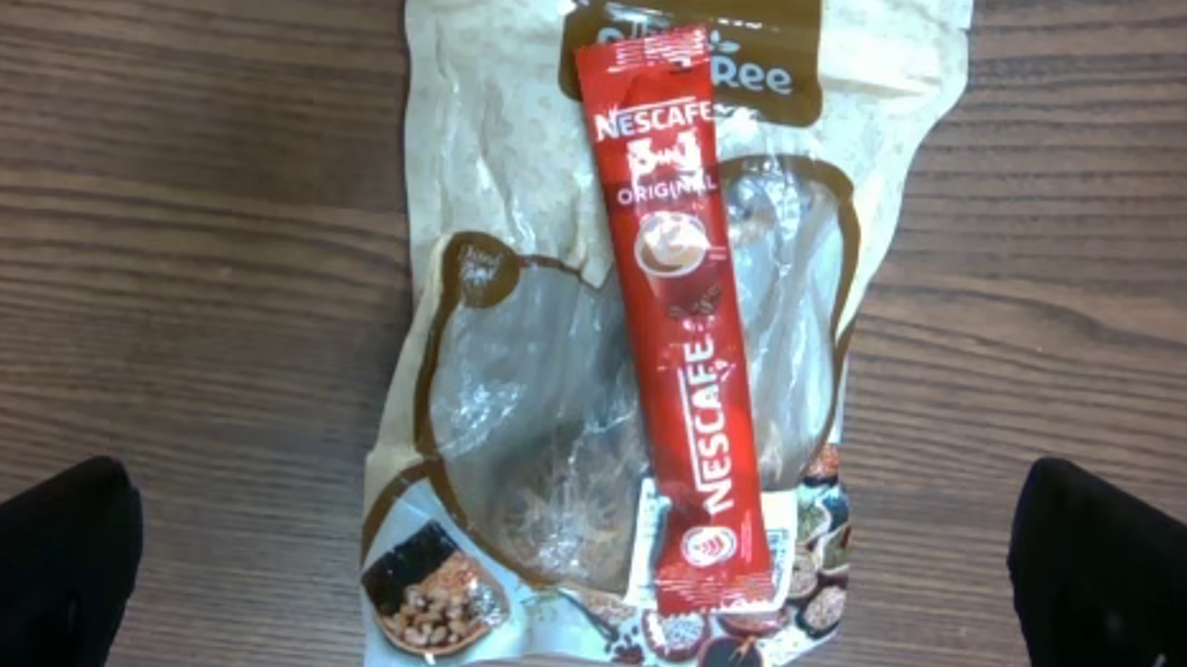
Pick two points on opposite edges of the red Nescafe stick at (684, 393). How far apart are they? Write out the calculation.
Real span ≈ 15.7 cm
Opposite edges: (640, 39), (712, 610)
Span in the image = sqrt((712 - 640)^2 + (610 - 39)^2) = 576 px
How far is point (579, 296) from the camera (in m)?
0.224
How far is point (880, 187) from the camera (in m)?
0.234
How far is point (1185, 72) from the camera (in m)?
0.245
